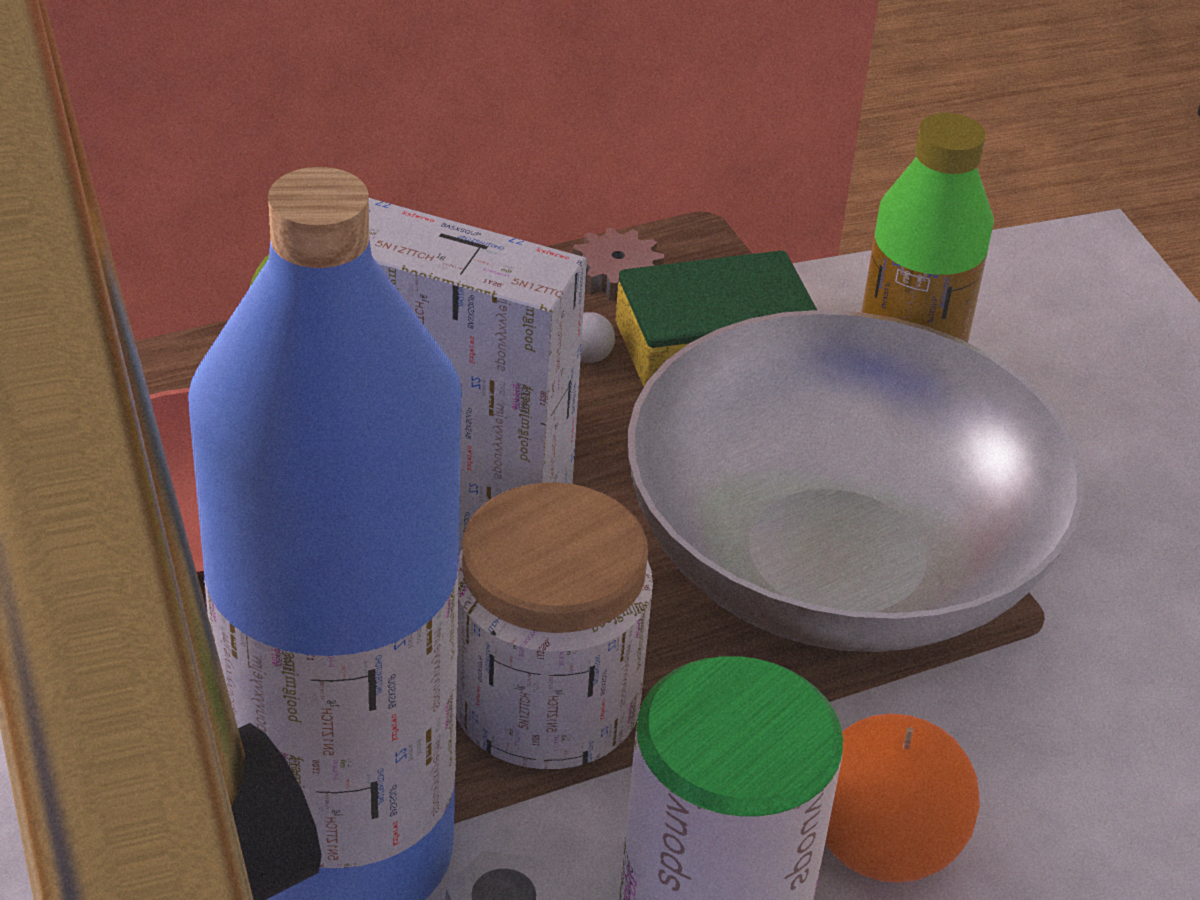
Input: Estimate depth: the bottle located at 337,540. Round it.
Output: approx. 70 cm
Input: Estimate depth: point 643,783. Round it.
Output: approx. 78 cm
Input: Estimate depth: the gear located at 614,258. Round it.
Output: approx. 114 cm
Input: Estimate depth: the bowl located at 853,478. Round it.
Output: approx. 104 cm
Input: Estimate depth: point 946,405. Round it.
Output: approx. 104 cm
Input: Estimate depth: point 904,454. Round it.
Output: approx. 104 cm
